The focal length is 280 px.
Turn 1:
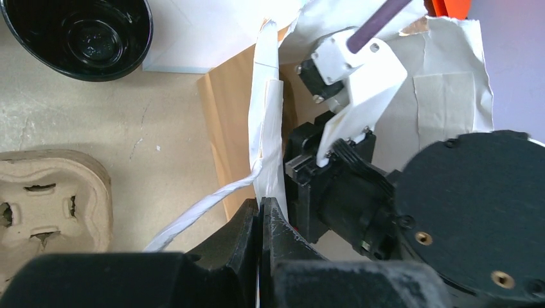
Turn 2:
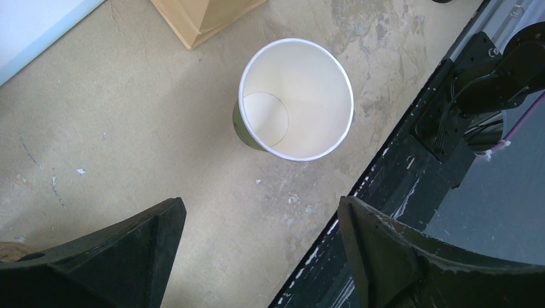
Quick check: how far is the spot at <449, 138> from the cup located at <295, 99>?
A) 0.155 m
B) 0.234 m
B) 0.234 m

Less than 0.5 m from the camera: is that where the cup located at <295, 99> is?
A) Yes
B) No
A) Yes

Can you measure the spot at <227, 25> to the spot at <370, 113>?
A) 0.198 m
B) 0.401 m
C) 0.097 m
A) 0.198 m

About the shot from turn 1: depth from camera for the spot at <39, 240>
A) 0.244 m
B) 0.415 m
A) 0.244 m

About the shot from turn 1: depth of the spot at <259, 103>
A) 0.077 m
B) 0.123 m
B) 0.123 m

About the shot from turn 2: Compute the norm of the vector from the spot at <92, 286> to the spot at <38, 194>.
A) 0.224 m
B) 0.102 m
A) 0.224 m

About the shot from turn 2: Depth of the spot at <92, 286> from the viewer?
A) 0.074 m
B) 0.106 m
A) 0.074 m

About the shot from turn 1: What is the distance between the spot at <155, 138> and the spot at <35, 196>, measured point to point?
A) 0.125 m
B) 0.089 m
A) 0.125 m

